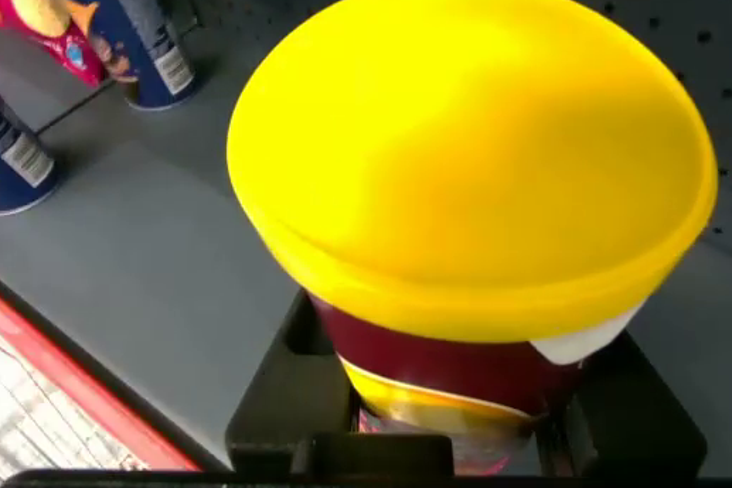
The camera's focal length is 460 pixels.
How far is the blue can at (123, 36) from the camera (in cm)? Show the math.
Physical span ~ 5.8 cm
Endpoints: (97, 51), (164, 14)
Span in the image = sqrt((164 - 97)**2 + (51 - 14)**2) = 77 px
Depth = focal length * physical span / span in the image = 460 * 5.8 / 77 = 34.6 cm
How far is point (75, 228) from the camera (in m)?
0.338
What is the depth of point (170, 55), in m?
0.375
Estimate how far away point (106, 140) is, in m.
0.387
